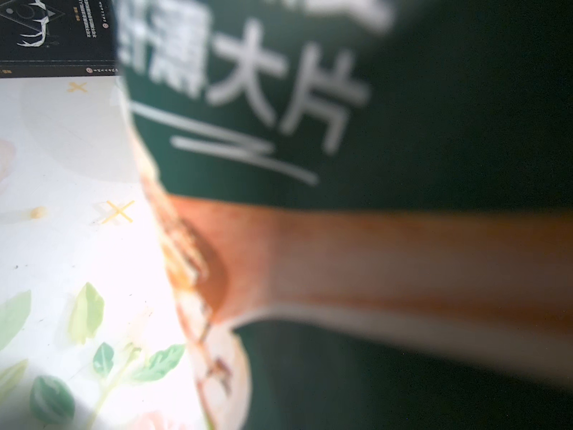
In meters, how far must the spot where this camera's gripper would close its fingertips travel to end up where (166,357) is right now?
0.148

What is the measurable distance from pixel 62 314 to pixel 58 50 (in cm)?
31.4

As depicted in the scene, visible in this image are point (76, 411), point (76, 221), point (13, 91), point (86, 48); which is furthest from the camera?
point (86, 48)

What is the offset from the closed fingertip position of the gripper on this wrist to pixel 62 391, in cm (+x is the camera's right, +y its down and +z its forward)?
(-16.2, 6.2, 7.9)

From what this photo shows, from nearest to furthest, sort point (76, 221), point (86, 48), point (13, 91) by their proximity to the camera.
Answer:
point (76, 221) → point (13, 91) → point (86, 48)

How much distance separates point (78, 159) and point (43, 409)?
0.213m

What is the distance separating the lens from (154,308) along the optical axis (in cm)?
20.8

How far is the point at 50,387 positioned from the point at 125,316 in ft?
0.185

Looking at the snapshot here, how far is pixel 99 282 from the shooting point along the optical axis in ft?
0.693

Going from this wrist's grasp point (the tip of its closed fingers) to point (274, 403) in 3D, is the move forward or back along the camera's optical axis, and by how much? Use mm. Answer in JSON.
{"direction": "back", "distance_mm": 22}

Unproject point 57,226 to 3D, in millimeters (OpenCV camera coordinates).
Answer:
(-209, 10, 229)

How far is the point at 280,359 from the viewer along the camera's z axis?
2.74 inches

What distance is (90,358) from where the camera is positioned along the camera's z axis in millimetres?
184

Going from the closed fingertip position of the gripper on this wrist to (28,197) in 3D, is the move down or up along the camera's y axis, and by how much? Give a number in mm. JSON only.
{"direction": "up", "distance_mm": 69}

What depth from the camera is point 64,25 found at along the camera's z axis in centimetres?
33.0

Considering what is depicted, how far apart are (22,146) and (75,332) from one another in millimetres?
202

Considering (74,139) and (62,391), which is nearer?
(62,391)

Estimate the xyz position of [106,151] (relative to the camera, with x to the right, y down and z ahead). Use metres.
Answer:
(-0.201, -0.065, 0.280)

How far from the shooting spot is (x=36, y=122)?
283 mm

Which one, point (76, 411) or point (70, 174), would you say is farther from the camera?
point (70, 174)

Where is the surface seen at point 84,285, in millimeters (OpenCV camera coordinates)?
(-169, 56, 208)

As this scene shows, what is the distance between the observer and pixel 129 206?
0.251 meters

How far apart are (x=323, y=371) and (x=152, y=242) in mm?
224

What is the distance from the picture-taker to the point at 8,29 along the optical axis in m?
0.311

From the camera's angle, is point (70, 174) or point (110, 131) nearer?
point (70, 174)

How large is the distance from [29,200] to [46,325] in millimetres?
118

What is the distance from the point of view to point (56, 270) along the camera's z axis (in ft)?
0.692
